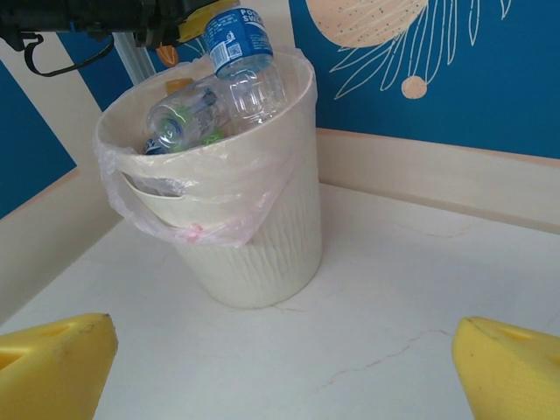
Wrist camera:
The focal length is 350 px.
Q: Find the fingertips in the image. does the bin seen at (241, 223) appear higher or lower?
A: higher
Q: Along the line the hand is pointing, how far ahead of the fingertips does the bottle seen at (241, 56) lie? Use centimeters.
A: 29.3 centimeters
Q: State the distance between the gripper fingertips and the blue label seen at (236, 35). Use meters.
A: 0.312 meters
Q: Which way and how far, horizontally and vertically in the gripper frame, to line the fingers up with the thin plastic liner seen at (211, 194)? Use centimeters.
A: 7.0 centimeters to the left, 6.8 centimeters down
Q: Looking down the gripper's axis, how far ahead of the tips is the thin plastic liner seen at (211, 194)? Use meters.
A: 0.243 meters
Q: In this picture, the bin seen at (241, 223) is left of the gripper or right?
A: left
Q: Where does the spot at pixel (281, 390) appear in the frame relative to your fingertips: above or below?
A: below
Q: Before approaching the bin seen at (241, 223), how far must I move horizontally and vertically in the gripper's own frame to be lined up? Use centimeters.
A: 4.3 centimeters to the left, 10.9 centimeters down
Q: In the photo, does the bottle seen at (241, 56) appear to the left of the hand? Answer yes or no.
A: yes
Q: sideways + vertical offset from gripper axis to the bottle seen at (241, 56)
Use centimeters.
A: 3.9 centimeters to the left, 5.6 centimeters up
